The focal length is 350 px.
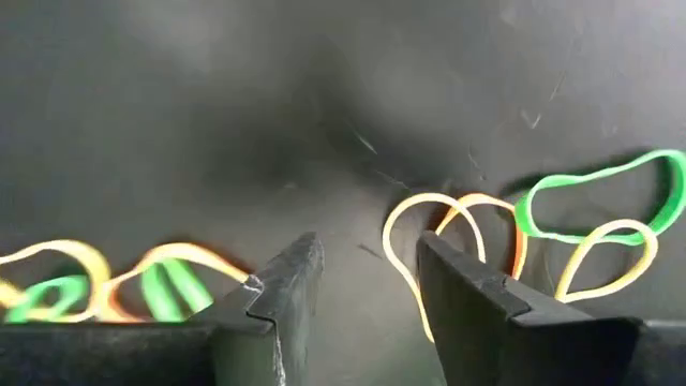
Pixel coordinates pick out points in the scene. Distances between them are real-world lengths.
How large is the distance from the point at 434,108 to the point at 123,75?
114 millimetres

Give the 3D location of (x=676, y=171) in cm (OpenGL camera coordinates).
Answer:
(13.5, 0.8, -13.8)

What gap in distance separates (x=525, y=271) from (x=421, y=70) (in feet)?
0.31

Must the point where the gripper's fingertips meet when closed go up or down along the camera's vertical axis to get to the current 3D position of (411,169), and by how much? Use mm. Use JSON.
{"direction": "up", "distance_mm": 26}

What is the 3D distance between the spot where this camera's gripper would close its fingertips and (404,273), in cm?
4.4

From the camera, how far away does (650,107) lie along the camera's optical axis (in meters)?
0.13

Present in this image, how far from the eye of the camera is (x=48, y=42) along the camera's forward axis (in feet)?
0.40

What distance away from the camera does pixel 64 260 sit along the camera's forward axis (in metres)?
0.14

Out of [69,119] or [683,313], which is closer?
[69,119]

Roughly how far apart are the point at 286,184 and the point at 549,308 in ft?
0.32

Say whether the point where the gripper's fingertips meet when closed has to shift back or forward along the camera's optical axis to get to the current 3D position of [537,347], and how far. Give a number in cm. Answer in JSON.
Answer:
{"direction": "back", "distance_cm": 5.7}

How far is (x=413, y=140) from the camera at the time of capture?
13.4 centimetres

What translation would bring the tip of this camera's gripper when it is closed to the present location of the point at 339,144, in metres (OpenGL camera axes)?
(-0.011, 0.036, -0.024)

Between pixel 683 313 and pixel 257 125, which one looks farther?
pixel 683 313

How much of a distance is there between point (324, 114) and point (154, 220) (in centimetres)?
7.9

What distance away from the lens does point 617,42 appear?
0.418 ft

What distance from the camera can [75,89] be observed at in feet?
0.41

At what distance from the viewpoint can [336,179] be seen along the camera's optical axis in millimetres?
136

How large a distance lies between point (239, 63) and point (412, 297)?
4.57 inches

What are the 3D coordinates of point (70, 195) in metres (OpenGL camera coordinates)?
(-0.105, -0.002, -0.134)

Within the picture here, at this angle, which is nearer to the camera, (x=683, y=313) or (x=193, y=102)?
(x=193, y=102)

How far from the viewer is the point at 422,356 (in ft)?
0.52

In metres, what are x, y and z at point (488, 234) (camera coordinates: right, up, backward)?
(0.061, -0.018, -0.144)

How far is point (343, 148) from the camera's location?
0.438 feet

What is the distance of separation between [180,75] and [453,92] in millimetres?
100
